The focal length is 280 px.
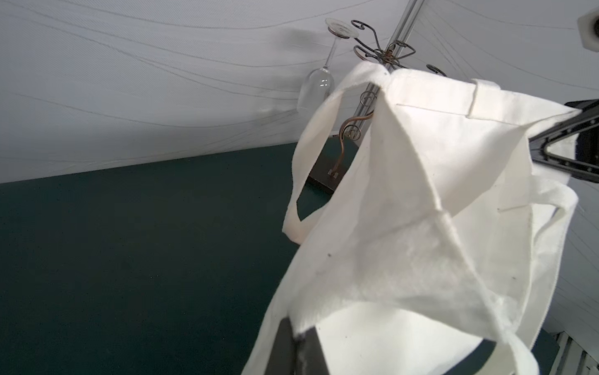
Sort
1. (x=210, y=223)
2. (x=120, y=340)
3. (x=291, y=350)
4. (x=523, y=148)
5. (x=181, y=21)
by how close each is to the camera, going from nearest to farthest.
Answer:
(x=291, y=350)
(x=523, y=148)
(x=120, y=340)
(x=181, y=21)
(x=210, y=223)

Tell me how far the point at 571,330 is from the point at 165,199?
916 millimetres

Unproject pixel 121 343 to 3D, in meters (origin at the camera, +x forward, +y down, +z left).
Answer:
(0.359, 0.187, 0.228)

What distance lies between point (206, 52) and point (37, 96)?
0.254m

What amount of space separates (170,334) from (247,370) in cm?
33.8

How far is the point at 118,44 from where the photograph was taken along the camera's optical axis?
40.3cm

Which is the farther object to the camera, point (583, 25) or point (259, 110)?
point (259, 110)

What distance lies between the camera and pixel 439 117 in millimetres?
184

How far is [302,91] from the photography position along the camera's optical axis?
584 millimetres

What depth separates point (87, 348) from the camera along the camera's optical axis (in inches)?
13.58

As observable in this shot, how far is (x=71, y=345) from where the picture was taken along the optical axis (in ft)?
1.120

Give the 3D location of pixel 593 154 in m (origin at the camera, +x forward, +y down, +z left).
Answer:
(0.214, -0.024, -0.227)

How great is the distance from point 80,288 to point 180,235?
0.148 m

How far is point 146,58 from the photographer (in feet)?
1.436

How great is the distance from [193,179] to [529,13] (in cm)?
77.5

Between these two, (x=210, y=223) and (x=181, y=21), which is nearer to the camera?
(x=181, y=21)

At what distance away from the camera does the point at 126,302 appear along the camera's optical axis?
391mm

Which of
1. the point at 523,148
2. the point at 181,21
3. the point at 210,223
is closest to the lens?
the point at 523,148

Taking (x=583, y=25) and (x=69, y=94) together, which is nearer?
(x=583, y=25)

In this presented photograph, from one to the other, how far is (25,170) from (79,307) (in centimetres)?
23.7

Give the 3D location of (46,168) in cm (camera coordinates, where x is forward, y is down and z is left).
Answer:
(45.6, -2.9, 42.0)

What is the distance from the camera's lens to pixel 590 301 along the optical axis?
602 millimetres

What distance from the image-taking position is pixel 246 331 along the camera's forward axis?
418 millimetres
